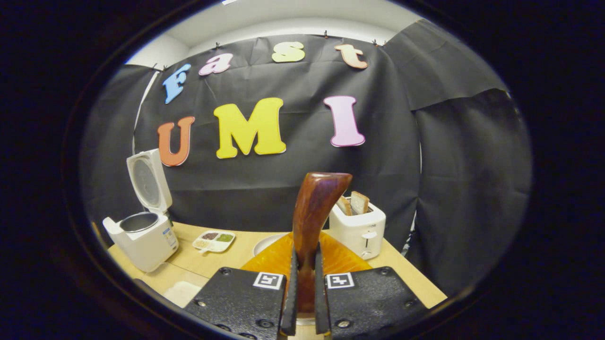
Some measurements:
the brown wooden spoon at [314, 212] z distance from camera (inches)	3.3
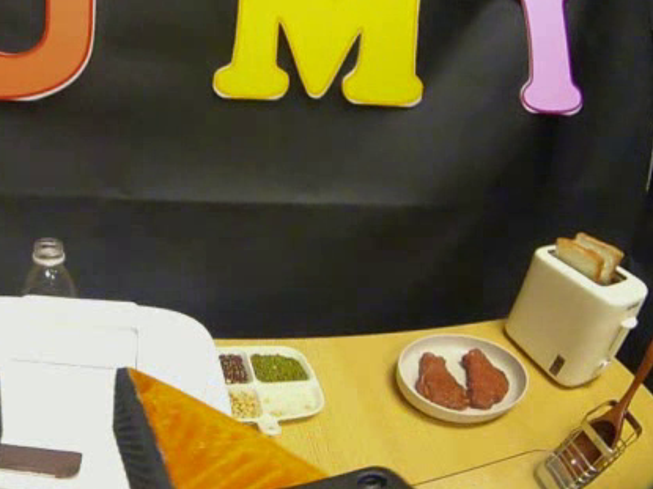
the spot at [485, 288] z distance from camera (inches)	39.7
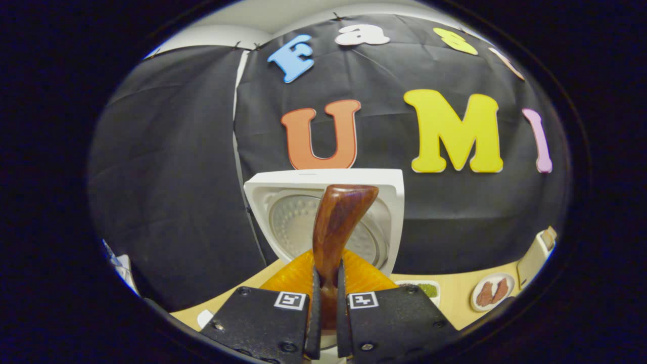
the spot at [231, 183] z distance from camera (inches)	26.5
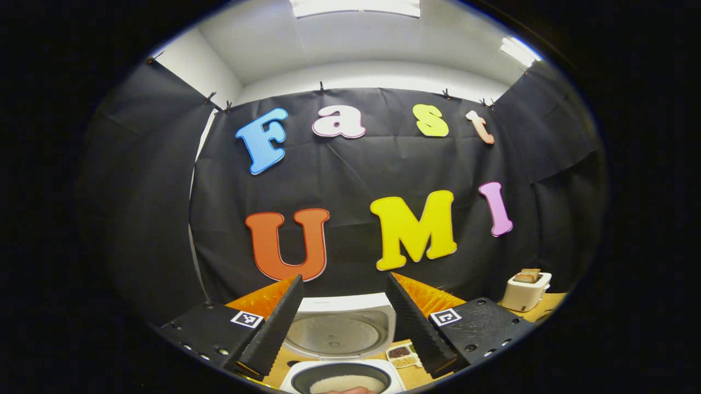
the lid at [338, 331] z distance from camera (inches)	7.9
